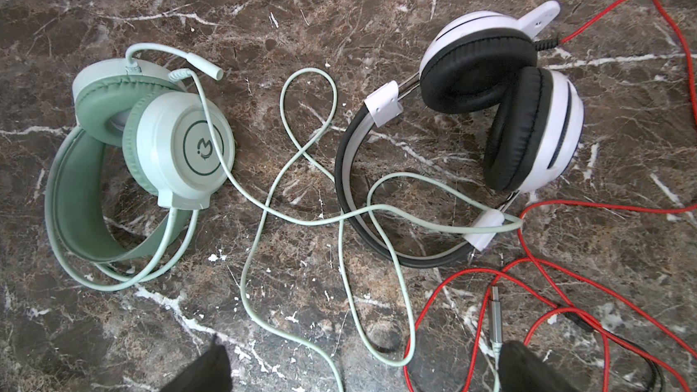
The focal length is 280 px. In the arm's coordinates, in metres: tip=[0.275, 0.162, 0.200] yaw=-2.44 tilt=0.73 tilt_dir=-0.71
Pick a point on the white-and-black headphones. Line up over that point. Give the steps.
White-and-black headphones: at (478, 72)
Where the gripper would land: (391, 303)
Offset right in the picture ≈ 0.084 m
Offset up in the picture ≈ 0.182 m
Picture right, in the arm's axes = (cos(yaw), sin(yaw)) = (cos(-2.44), sin(-2.44)) = (-0.764, -0.645)
Picture up, in the arm's axes = (-sin(yaw), cos(yaw)) = (0.645, -0.764)
Move = offset right * picture right + offset up * picture up = 0.084 * (-0.764, -0.645) + 0.182 * (0.645, -0.764) = (0.053, -0.193) m
Goal = tip + move = (0.275, 0.162) + (0.053, -0.193) = (0.328, -0.031) m
Distance to move = sqrt(0.053^2 + (-0.193)^2) = 0.200 m
Lined up already (within 0.02 m)? 0.200 >= 0.02, so no
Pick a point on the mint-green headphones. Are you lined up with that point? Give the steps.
Mint-green headphones: at (136, 111)
Where the gripper would land: (391, 303)
Offset right in the picture ≈ -0.211 m
Offset up in the picture ≈ 0.158 m
Picture right, in the arm's axes = (cos(yaw), sin(yaw)) = (cos(-2.44), sin(-2.44)) = (-0.764, -0.645)
Picture up, in the arm's axes = (-sin(yaw), cos(yaw)) = (0.645, -0.764)
Move = offset right * picture right + offset up * picture up = -0.211 * (-0.764, -0.645) + 0.158 * (0.645, -0.764) = (0.263, 0.015) m
Goal = tip + move = (0.275, 0.162) + (0.263, 0.015) = (0.538, 0.177) m
Distance to move = sqrt(0.263^2 + 0.015^2) = 0.263 m
Lined up (within 0.02 m)? 0.263 >= 0.02, so no
